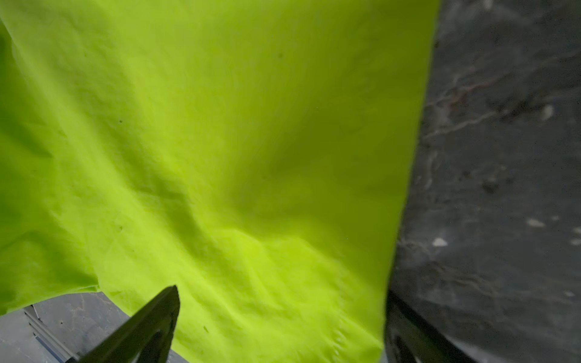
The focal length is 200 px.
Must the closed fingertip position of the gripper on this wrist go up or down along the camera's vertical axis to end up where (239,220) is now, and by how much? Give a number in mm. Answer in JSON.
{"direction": "up", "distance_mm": 30}

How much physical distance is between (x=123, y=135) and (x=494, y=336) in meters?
0.197

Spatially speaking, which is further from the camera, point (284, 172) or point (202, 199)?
point (202, 199)

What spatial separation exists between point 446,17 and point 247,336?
0.174m

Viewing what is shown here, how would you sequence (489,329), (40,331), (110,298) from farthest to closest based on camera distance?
(40,331) > (110,298) > (489,329)

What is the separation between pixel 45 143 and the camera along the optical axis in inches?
5.99

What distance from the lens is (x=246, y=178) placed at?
10.2 centimetres

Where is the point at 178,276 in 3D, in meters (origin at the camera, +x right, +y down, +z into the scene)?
(-0.069, 0.061, 0.141)

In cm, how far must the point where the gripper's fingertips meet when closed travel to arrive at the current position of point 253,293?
3.1

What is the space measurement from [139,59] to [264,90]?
0.228ft

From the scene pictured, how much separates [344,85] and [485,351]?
0.376 feet

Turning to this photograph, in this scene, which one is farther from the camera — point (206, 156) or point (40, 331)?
point (40, 331)

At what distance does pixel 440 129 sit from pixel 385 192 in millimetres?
27

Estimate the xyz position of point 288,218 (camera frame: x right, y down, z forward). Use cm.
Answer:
(0.4, 1.7, 9.9)

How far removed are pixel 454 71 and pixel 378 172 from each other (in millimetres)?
38

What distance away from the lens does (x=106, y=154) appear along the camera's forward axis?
0.420ft

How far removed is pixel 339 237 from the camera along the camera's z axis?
0.092 m

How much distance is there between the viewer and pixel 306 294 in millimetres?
105

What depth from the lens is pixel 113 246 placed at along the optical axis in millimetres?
163

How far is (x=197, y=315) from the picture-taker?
145 mm

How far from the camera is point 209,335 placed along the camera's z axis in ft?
0.479

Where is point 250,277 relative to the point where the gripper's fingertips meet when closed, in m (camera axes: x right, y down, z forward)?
(-0.015, 0.002, 0.024)

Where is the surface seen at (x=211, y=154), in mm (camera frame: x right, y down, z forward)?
(-34, -13, 103)

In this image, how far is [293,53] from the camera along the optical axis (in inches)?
3.08

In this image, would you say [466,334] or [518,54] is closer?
[518,54]

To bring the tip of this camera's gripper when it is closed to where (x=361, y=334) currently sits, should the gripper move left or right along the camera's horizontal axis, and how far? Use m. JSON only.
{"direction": "right", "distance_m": 0.040}

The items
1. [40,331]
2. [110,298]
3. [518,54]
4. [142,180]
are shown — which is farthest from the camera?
[40,331]
